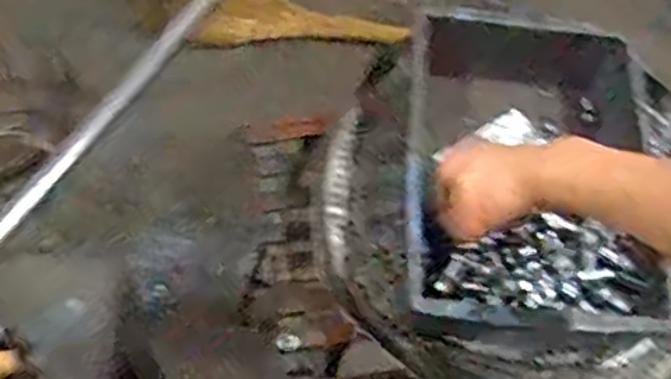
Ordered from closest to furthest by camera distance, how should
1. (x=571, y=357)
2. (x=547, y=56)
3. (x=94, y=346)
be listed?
(x=94, y=346)
(x=571, y=357)
(x=547, y=56)

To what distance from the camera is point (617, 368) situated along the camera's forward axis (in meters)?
0.666

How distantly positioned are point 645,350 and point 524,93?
10.05 inches

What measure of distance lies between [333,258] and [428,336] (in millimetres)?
103

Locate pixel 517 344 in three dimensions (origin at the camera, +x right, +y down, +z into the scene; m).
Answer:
(0.152, 0.130, 0.671)

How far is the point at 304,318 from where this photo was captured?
0.672m

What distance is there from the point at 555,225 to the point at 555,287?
0.171ft

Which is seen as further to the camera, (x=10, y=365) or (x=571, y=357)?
(x=571, y=357)

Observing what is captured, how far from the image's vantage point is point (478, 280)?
0.619 meters

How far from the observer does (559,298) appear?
0.629 metres

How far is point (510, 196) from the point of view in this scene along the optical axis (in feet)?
1.795

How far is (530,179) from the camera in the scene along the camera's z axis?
532mm

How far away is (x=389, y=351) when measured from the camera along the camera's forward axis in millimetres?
636

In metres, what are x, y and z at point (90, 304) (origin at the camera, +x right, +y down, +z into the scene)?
(-0.187, 0.087, 0.606)

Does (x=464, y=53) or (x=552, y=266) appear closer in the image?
(x=552, y=266)

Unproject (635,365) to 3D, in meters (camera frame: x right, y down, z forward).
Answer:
(0.249, 0.146, 0.669)

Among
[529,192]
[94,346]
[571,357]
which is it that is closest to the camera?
[529,192]

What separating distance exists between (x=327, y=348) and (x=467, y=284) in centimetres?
12.7

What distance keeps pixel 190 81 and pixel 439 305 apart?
33.1cm

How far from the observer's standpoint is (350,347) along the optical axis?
64.7 cm

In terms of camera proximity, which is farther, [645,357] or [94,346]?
[645,357]

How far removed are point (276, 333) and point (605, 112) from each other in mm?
370

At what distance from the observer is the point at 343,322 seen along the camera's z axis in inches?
25.82
